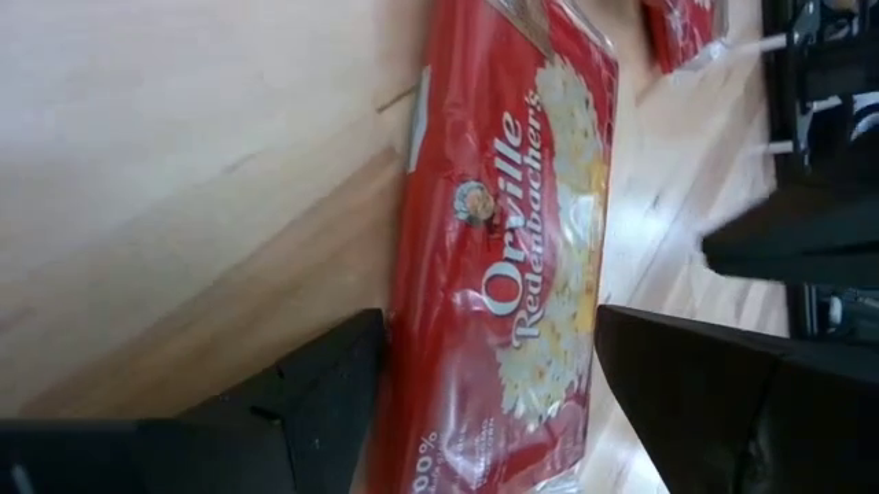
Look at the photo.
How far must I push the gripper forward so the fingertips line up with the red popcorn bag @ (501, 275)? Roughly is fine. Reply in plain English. Along where the gripper points, the separation between its tips and the red popcorn bag @ (501, 275) is 0.01m.
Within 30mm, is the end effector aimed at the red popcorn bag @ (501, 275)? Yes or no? yes
